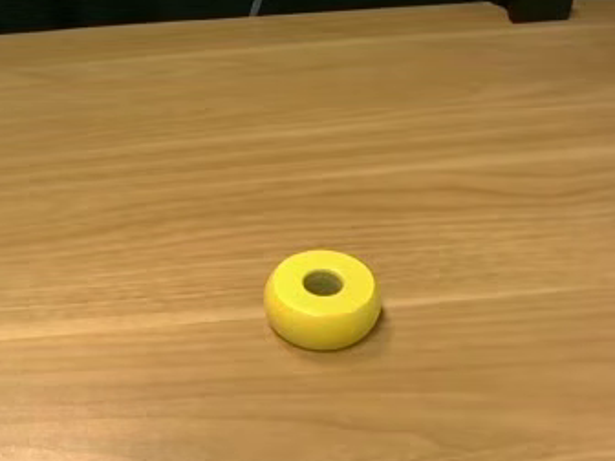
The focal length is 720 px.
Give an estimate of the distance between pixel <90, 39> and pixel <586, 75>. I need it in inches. 14.0
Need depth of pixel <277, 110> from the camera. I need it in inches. 18.4
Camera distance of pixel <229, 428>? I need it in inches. 10.2
